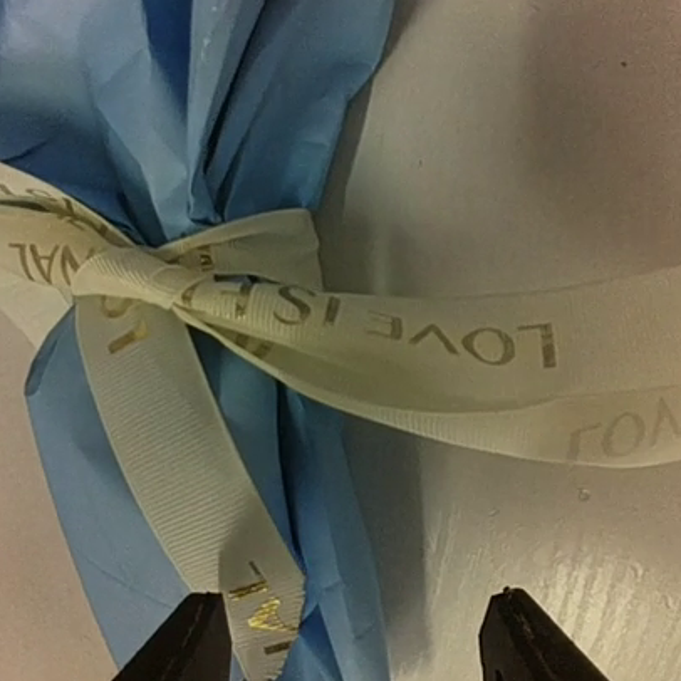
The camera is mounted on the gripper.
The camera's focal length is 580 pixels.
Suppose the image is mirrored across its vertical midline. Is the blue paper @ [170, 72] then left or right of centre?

right

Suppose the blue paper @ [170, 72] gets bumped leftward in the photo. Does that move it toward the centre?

no

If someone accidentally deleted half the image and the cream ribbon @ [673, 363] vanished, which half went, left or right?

right

